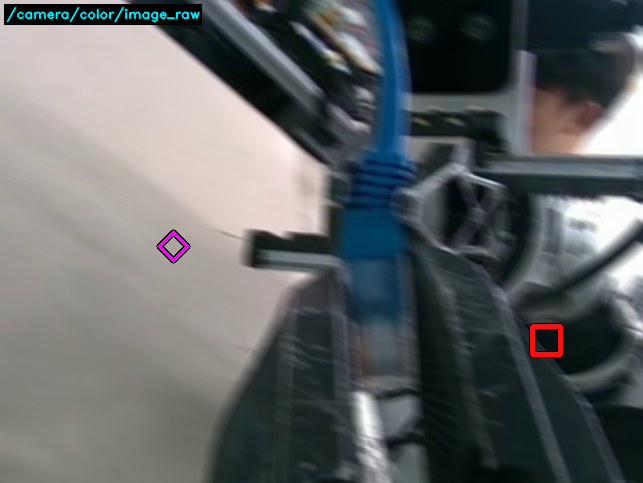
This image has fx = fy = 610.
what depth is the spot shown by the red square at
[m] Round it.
0.30
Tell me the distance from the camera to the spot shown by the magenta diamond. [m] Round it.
0.29
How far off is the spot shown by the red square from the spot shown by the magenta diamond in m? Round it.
0.19
